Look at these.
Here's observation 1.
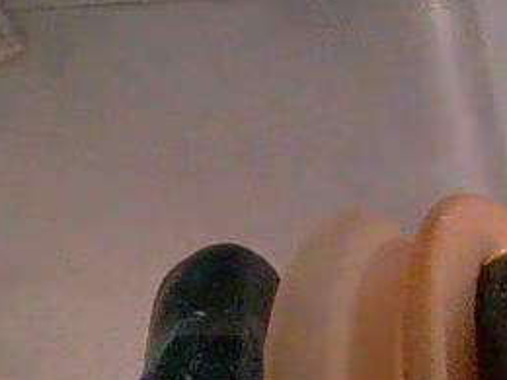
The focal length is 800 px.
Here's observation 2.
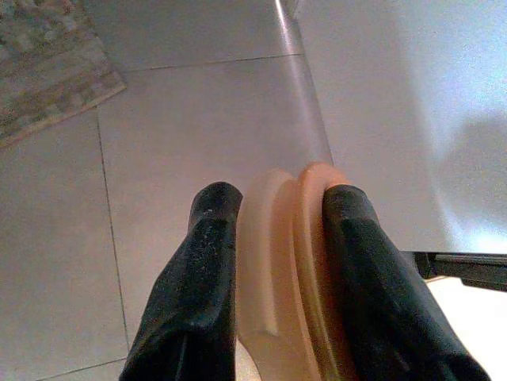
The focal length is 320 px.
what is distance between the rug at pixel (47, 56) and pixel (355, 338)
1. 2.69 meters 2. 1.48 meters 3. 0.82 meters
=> 3
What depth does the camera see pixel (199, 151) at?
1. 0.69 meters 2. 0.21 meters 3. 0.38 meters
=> 1
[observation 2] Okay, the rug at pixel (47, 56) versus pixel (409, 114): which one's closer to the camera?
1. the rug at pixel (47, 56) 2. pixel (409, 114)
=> 2
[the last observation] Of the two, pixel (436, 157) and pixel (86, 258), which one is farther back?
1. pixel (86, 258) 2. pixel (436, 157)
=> 1
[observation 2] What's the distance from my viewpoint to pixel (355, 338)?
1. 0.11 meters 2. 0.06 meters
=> 2
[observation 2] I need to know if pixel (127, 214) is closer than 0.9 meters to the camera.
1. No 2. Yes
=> 2
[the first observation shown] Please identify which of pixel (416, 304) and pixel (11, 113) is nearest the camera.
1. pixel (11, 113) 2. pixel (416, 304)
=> 2
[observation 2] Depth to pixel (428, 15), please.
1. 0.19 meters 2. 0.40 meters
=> 2
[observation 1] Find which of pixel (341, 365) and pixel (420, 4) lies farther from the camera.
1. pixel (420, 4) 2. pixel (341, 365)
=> 1
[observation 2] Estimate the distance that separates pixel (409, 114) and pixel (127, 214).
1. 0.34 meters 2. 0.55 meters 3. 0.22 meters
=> 2
